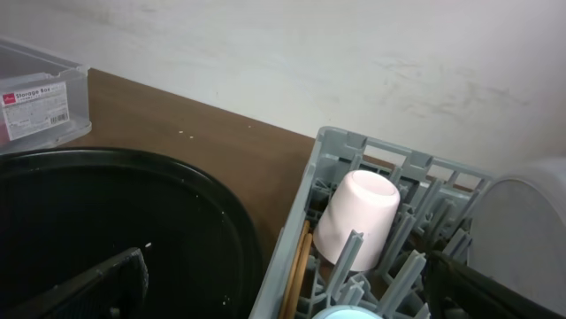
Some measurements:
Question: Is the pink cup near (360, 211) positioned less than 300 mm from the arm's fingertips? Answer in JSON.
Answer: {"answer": true}

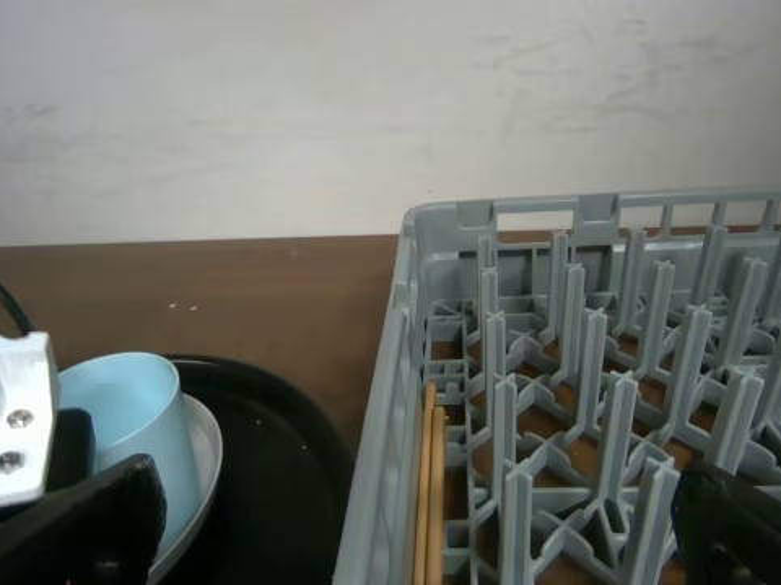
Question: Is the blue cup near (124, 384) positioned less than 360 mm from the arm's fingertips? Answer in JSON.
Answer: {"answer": true}

